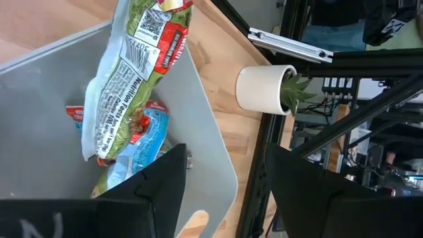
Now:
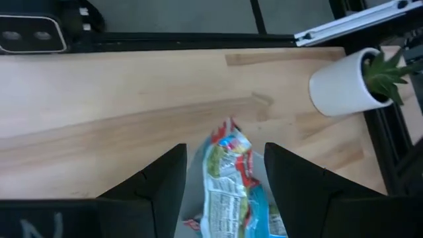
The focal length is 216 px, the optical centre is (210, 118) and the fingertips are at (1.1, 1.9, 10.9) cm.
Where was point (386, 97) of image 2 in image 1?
[288, 108]
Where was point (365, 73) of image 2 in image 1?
[282, 83]
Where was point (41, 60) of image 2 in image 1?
out of view
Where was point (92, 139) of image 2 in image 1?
out of view
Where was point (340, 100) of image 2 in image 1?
[257, 95]
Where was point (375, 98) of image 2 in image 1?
[280, 105]
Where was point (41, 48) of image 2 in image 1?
out of view
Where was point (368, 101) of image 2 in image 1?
[275, 105]
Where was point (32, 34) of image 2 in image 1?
out of view
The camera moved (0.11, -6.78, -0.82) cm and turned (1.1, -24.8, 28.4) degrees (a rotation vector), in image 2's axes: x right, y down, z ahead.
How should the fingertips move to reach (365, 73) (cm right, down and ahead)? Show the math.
In image 1: (282, 83)
Lens distortion: small
Without the rotation = (282, 83) rotated by (-1.1, 24.8, -28.4) degrees = (372, 14)
Shift in y = 14 − 73 = -59 px
Pixels from centre = 14 − 118 = -104 px
Depth = (focal length × move down − pixels from centre × move ahead) / shift = (216 × (-6.78) − (-104) × (-0.82)) / (-59) = (-1464.48 − 85.28) / (-59) = -1549.76 / (-59) = 26.3 cm
Right of the camera ≈ 19.1 cm
Down from the camera ≈ -5.5 cm
Offset = (right, down, depth) − fingertips = (19.1, -5.5, 26.3) − (1.1, 1.9, 10.9) = (18.0, -7.4, 15.4) cm
Would closing now pinch that exact spot? no
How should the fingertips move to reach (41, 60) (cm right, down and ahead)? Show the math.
In image 1: out of view, so can't triangulate
Depth by eye ≈ 18.4 cm
Right of the camera = (x − centre x) × depth / focal length = (41 − 210) × 18.4 / 216 = -14.4 cm
Down from the camera = (y − centre y) × depth / focal length = (60 − 118) × 18.4 / 216 = -4.9 cm
Offset = (right, down, depth) − fingertips = (-14.4, -4.9, 18.4) − (1.1, 1.9, 10.9) = (-15.5, -6.8, 7.5) cm
Would closing now pinch that exact spot? no
